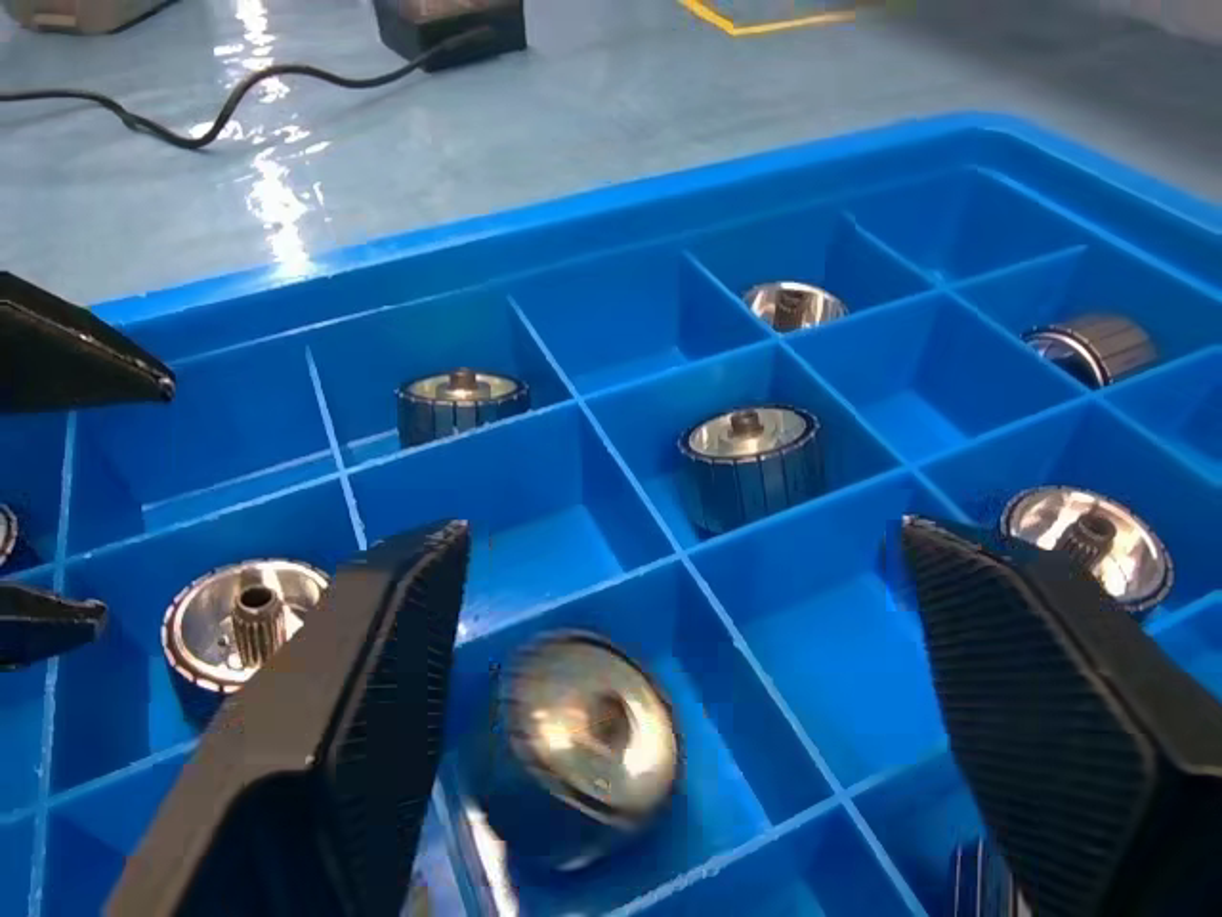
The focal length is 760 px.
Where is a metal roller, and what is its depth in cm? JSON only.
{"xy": [753, 459], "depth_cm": 18.2}
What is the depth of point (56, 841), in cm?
11.5
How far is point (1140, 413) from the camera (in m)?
0.199
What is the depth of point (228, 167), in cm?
40.3
